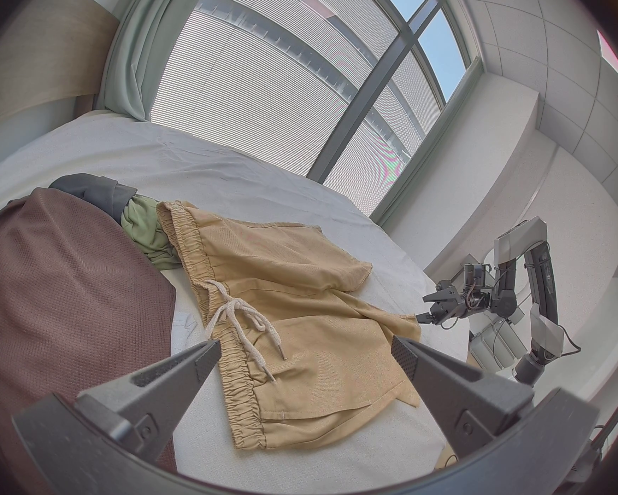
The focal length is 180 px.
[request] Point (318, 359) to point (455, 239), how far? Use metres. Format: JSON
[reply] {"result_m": 2.246}
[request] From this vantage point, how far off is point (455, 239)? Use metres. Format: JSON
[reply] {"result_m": 1.735}
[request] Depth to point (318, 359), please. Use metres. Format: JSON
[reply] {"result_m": 0.227}
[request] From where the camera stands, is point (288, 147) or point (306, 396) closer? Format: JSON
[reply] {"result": "point (306, 396)"}
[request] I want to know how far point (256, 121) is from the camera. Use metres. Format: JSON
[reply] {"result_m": 1.036}
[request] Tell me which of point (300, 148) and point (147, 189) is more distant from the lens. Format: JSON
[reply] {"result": "point (300, 148)"}
